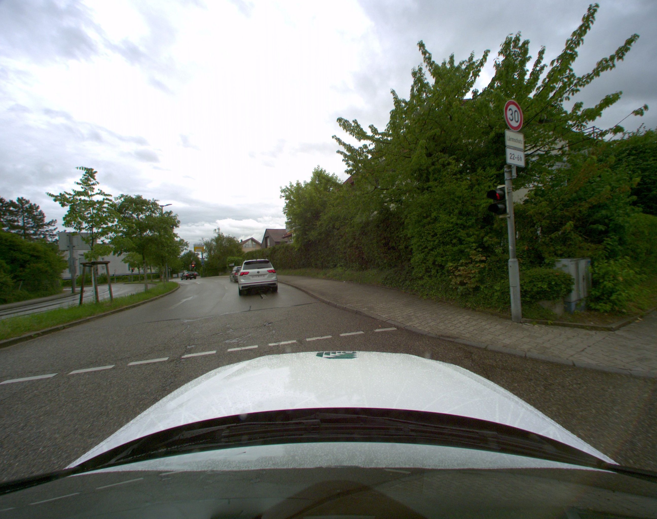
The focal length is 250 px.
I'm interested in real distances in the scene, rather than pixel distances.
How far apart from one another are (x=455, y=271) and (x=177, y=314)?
863 cm

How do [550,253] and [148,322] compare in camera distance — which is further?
[148,322]

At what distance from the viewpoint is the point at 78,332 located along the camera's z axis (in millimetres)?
5951

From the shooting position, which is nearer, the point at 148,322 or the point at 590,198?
the point at 590,198

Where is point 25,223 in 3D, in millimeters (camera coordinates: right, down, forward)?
(-53470, -5996, 42795)

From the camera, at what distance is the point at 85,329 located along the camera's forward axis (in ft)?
20.6

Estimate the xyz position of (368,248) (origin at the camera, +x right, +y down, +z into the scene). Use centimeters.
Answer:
(166, -43, 1165)

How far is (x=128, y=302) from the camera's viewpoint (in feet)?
34.2

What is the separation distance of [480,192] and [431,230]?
5.28 feet

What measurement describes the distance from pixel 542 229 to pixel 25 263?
4101 centimetres

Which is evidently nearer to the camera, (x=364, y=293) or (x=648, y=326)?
(x=648, y=326)

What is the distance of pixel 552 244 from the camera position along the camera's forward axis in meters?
5.75

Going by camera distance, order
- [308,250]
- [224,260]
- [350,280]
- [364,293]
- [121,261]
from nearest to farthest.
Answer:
1. [364,293]
2. [350,280]
3. [308,250]
4. [224,260]
5. [121,261]

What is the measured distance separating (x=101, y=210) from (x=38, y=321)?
471 centimetres

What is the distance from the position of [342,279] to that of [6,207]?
63.8m

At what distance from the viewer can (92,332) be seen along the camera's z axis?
5.80 m

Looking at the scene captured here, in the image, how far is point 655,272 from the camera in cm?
995

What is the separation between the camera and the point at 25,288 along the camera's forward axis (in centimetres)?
2102

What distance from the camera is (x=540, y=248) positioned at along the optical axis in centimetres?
566

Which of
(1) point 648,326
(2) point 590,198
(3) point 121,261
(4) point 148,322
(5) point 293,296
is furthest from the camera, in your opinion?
(3) point 121,261

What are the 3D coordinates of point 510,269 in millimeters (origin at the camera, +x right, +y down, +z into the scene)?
(3607, 229, 4985)

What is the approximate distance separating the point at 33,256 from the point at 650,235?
45.2 metres

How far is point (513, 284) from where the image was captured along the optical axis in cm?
498
